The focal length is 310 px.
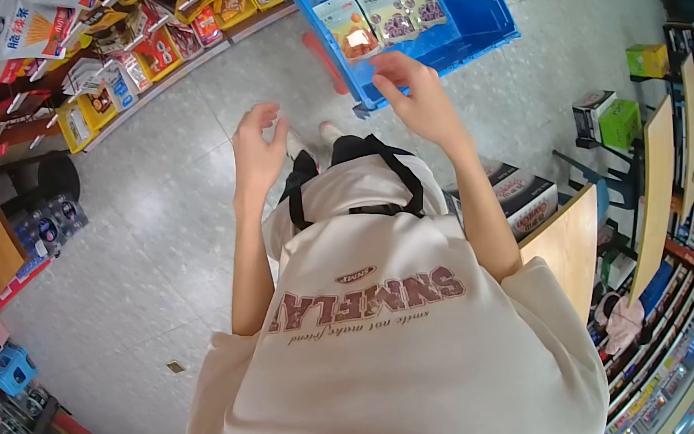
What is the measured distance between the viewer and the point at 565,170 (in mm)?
1802

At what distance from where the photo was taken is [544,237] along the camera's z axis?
0.984 meters

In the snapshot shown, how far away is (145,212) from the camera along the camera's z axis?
1.357 m

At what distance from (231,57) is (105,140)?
0.796 meters

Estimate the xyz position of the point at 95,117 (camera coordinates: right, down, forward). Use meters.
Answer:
(-1.103, -0.428, 0.953)

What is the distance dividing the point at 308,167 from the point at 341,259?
3.252 ft

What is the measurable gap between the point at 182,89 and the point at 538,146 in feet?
6.777

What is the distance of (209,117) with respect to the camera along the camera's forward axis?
127.9 cm

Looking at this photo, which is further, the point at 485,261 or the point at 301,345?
the point at 485,261

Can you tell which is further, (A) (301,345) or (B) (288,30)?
(B) (288,30)

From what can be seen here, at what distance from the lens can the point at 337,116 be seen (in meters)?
1.375

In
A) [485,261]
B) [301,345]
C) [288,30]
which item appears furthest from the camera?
[288,30]

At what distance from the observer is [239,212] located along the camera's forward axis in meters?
0.408

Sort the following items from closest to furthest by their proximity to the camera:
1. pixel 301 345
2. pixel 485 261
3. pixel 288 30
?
pixel 301 345, pixel 485 261, pixel 288 30

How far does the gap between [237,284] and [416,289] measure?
0.918 feet

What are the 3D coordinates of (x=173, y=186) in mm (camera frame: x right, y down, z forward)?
(-873, -145, 1366)

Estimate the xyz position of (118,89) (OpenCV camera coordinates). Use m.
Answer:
(-0.954, -0.530, 0.936)

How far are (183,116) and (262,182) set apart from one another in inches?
45.40

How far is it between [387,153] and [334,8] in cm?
58.8

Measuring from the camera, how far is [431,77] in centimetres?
34.0

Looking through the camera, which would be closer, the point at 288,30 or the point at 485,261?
the point at 485,261

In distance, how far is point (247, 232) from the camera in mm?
407

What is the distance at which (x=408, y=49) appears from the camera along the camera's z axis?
36.23 inches
